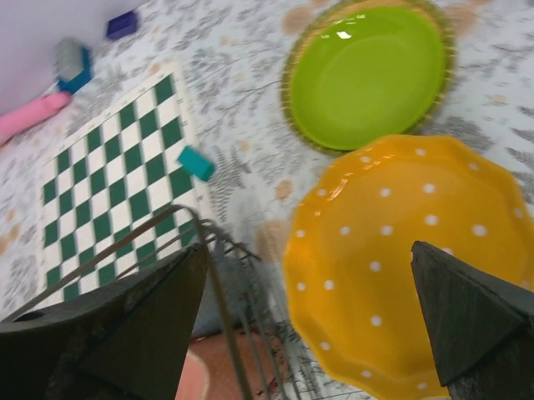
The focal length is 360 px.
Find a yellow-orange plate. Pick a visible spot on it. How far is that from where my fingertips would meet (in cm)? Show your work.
Where the fingertips would meet: at (308, 248), depth ≈ 14.9 cm
Yellow-orange plate: at (411, 189), depth ≈ 28.5 cm
Forward = object depth − fingertip depth = 28.5 − 14.9 = 13.6 cm
Right of the fingertips ≈ 8.1 cm
Down from the fingertips ≈ -3.0 cm
Distance = √(forward² + right² + down²) = √(13.6² + 8.1² + (-3.0)²) = 16.1 cm
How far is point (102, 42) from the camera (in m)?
0.600
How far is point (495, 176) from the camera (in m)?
0.243
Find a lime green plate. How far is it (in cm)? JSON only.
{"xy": [367, 79], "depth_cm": 35.0}
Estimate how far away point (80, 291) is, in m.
0.492
